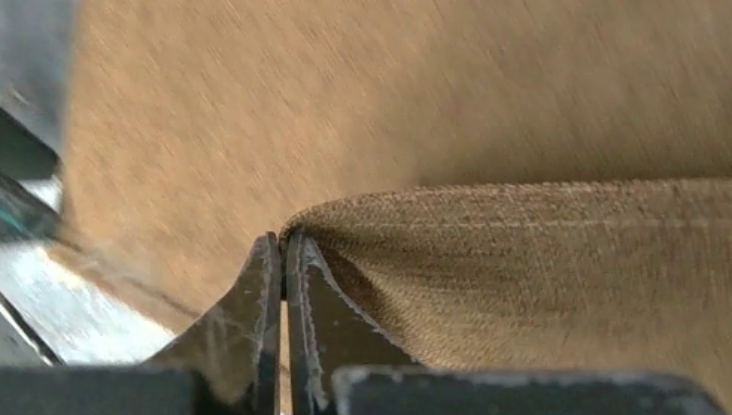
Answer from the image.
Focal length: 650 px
Q1. How far off is the surface at (547,2) from the surface at (711,303), in inches? Return JSON.
A1. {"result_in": 2.8}

Q2. How much larger is the depth of the surface at (164,235) than that of the surface at (531,45), in inches? Return JSON.
A2. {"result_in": 2.8}

Q3. Length of the straight line joining the surface at (160,90) and the surface at (531,45), in inches? Return JSON.
A3. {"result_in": 4.4}

Q4. The surface at (698,132) is it farther from camera than the surface at (160,90)? Return JSON.
A4. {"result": false}

Q5. How do the surface at (547,2) and the surface at (266,17) compare, which is closer to the camera? Return JSON.
A5. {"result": "surface at (547,2)"}

Q6. From the viewpoint of this shot, is the surface at (711,303) under 3 inches away? Return JSON.
A6. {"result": false}

Q7. How far does the surface at (164,235) sit from the surface at (698,132), in inches? Return JSON.
A7. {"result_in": 6.4}

